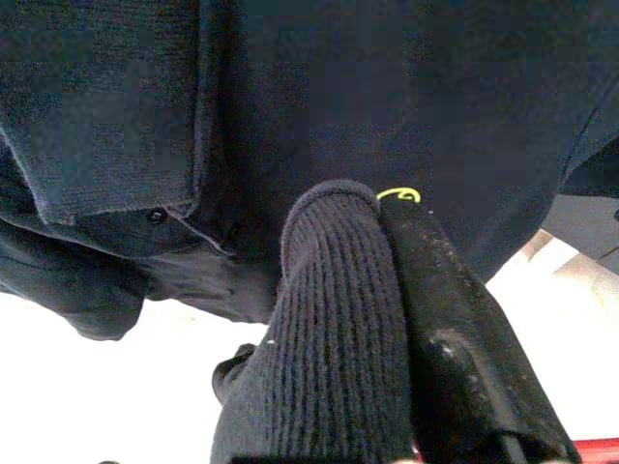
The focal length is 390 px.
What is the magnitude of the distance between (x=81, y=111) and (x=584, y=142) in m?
0.211

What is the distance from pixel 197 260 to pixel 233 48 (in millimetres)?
156

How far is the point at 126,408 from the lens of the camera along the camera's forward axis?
668 mm

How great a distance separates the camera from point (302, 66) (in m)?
0.135

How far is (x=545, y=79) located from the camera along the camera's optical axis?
0.509 feet

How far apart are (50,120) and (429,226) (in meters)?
0.097

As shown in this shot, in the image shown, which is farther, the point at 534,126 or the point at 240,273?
the point at 240,273

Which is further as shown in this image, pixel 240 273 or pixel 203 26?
pixel 240 273

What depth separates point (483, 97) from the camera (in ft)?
0.507

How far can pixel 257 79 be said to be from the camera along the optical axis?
129 mm

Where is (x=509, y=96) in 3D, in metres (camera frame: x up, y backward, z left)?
(0.052, -0.157, -0.080)

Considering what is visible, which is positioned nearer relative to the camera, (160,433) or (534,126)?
(534,126)

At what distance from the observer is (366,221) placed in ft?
0.226

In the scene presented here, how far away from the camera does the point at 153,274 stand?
0.292 m

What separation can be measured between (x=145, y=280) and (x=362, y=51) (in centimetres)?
24.2

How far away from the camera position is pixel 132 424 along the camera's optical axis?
656mm

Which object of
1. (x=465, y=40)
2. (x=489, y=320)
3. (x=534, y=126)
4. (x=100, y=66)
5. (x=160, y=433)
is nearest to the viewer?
(x=489, y=320)

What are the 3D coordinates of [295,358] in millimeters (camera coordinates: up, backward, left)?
(-19, -56, 2)

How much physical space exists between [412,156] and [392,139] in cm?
1.4

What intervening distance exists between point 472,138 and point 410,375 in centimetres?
13.7

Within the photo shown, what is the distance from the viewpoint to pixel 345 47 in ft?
0.434

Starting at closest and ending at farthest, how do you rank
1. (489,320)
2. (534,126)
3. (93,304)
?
(489,320) < (534,126) < (93,304)

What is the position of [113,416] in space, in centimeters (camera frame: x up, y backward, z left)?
(-32.5, -66.4, 33.4)
